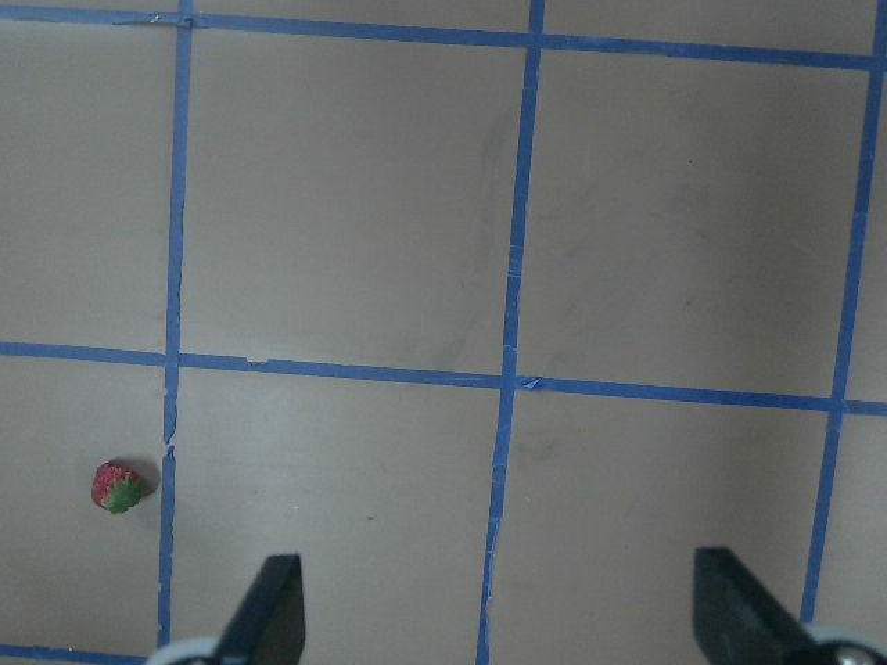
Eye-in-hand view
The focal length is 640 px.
required lateral move for the strawberry seen at column 118, row 488: left
gripper approach offset of the strawberry seen at column 118, row 488 (metres): 0.284
